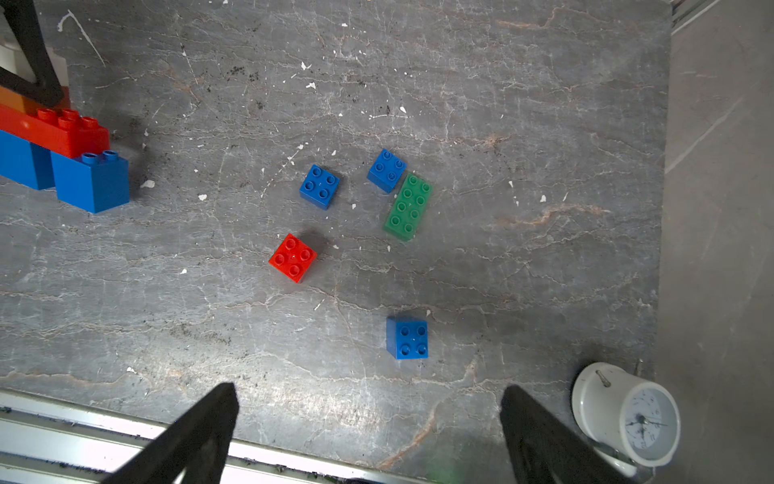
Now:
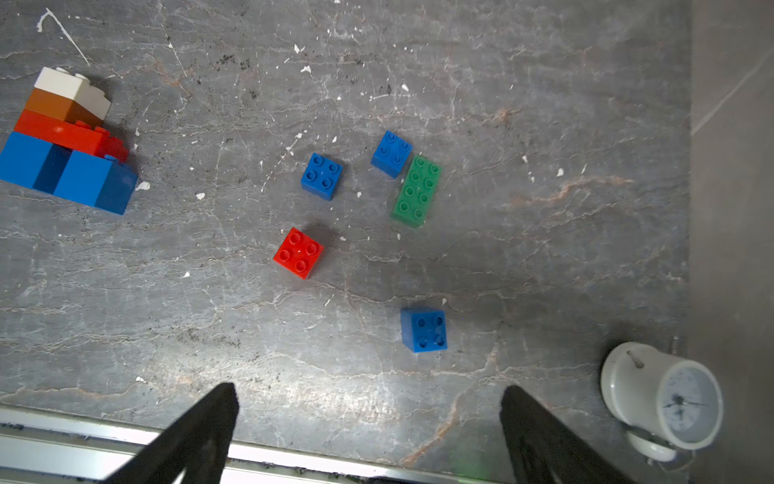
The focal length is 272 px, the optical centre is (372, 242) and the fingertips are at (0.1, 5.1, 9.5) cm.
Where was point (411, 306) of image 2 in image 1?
[396, 315]
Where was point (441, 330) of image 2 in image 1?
[423, 339]
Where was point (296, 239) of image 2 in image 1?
[291, 244]
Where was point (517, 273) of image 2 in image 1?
[498, 290]
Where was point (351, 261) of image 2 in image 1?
[342, 269]
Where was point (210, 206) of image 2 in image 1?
[211, 207]
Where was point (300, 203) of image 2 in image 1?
[297, 210]
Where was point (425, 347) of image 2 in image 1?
[407, 354]
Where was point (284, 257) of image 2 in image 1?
[279, 261]
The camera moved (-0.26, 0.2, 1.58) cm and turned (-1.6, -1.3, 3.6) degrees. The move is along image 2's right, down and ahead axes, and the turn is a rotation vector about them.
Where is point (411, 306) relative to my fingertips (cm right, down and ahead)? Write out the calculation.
Same point in image 1: (396, 315)
Lens distortion: small
With the camera's turn undone = (396, 315) rotated by (1.6, 1.3, -3.6) degrees = (406, 305)
Parallax in x = 406 - 411 = -5 px, too small to triangulate
Depth ≈ 28.1 cm
Right of the camera ≈ 4.0 cm
Down from the camera ≈ 6.1 cm
From the fingertips = (right, down, depth) - fingertips = (4.0, 6.1, 28.1) - (0.1, 5.1, 9.5) = (3.9, 1.0, 18.6) cm
If I closed now, would that point be between the fingertips? no
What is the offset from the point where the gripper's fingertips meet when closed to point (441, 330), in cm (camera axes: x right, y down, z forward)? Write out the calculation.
Same point in image 1: (423, 339)
Lens distortion: small
With the camera's turn undone = (423, 339) rotated by (1.6, 1.3, -3.6) degrees = (435, 327)
Parallax in x = 435 - 441 = -6 px, too small to triangulate
Depth ≈ 24.3 cm
Right of the camera ≈ 6.1 cm
Down from the camera ≈ 7.3 cm
From the fingertips = (right, down, depth) - fingertips = (6.1, 7.3, 24.3) - (0.1, 5.1, 9.5) = (6.0, 2.2, 14.8) cm
If I closed now, would that point be between the fingertips? no
